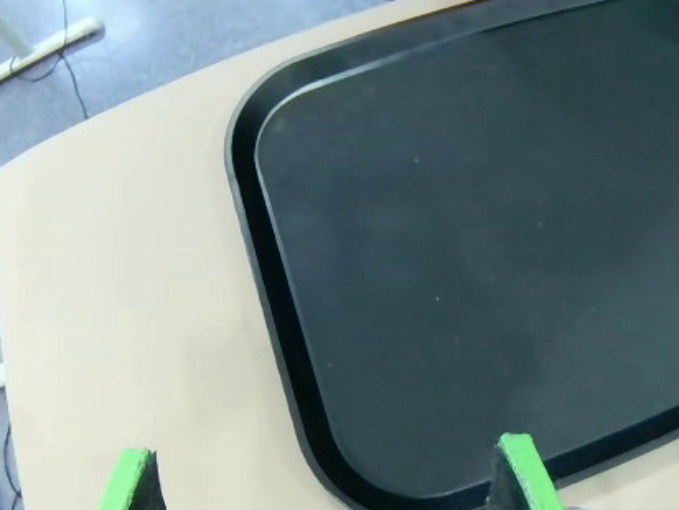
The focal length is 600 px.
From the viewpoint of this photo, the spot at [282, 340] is 0.284 m away.
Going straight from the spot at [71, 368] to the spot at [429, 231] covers 0.212 m.
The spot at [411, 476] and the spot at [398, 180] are 0.151 m apart.
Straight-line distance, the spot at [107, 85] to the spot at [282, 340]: 1.512 m.
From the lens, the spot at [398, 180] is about 0.314 m away.
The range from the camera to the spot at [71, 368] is 0.312 m.
